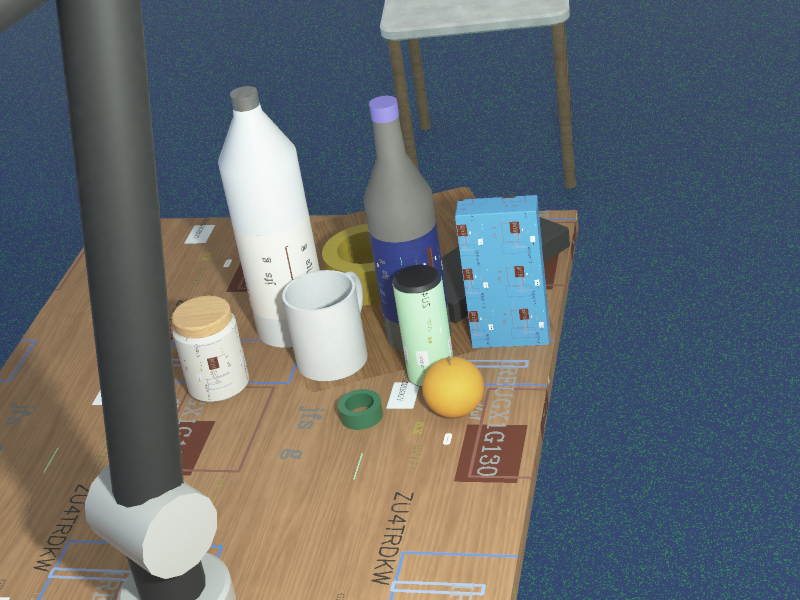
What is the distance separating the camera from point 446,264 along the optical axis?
5.811ft

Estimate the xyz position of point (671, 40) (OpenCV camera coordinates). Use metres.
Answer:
(0.780, -0.746, 4.193)

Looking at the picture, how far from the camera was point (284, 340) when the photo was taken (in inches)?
67.52

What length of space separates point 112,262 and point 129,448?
0.573 ft

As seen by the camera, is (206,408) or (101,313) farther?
(206,408)

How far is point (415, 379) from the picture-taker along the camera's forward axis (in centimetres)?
161.2

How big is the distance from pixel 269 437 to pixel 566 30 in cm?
299.5

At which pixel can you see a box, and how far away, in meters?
(503,271), 1.604 meters

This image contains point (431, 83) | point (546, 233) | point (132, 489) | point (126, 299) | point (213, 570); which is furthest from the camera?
point (431, 83)

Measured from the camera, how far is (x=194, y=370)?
1.62 meters

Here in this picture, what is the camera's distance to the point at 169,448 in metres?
1.26

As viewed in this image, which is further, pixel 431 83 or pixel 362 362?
pixel 431 83

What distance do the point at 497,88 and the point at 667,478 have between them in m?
1.72

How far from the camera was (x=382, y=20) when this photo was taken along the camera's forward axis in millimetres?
3420

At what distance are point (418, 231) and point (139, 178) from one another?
50.3 cm

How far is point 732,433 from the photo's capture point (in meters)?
2.73

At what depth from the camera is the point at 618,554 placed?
250.8cm

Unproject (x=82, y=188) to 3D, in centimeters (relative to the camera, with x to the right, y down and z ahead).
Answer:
(-24.9, -8.8, 114.6)
